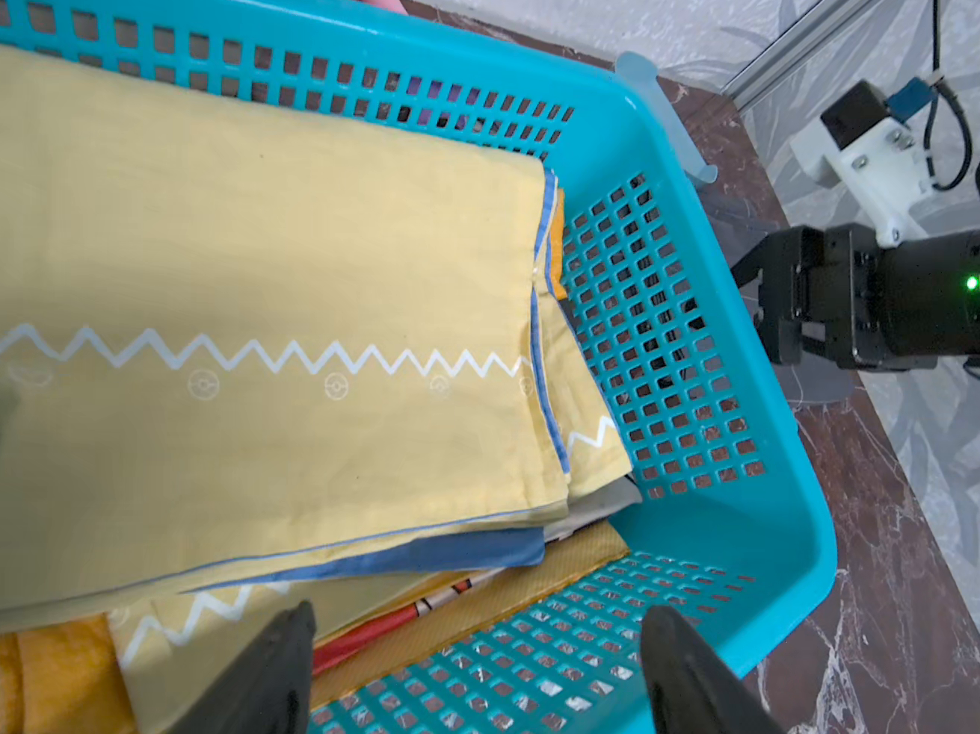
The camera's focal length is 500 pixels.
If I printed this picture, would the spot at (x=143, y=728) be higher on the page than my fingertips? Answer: no
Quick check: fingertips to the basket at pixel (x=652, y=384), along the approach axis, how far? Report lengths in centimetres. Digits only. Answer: 18.7
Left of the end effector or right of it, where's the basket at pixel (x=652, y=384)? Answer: right
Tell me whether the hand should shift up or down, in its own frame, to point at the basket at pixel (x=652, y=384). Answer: down
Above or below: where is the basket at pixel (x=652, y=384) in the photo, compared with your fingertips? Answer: above
